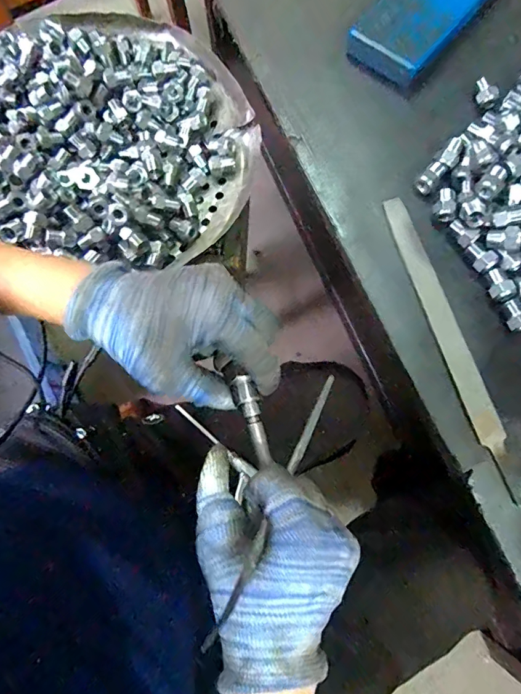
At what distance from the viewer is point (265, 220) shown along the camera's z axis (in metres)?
1.03

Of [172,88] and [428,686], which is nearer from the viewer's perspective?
[172,88]

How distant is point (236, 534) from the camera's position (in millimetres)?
238

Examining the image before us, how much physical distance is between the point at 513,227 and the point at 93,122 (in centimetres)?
47.4

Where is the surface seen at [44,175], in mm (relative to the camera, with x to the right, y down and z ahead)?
(-227, -181, 462)

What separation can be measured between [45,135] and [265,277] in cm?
63.8

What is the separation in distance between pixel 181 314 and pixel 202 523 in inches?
4.50

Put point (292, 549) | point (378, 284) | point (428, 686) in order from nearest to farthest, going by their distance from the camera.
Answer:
point (292, 549) < point (378, 284) < point (428, 686)

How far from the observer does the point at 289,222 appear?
1039mm

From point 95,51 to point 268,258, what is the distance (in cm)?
62.1

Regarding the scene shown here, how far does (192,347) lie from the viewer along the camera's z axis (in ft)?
0.83

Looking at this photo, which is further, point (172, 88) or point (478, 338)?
point (172, 88)

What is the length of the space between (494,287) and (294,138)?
0.857 feet

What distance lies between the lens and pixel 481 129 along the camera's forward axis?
44.2 centimetres

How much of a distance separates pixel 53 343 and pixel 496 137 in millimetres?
526

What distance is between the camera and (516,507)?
0.37m

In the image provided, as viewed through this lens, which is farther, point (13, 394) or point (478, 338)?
point (13, 394)

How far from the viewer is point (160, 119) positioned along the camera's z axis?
0.52 metres

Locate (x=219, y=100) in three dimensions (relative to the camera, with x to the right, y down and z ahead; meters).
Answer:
(-0.050, -0.301, 0.526)

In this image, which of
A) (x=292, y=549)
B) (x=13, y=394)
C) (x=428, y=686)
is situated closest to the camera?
(x=292, y=549)

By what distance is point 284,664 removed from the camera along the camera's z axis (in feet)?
0.77

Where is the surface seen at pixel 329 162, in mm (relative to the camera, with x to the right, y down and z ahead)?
(75, -201, 469)

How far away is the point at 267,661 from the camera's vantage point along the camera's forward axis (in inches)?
9.09
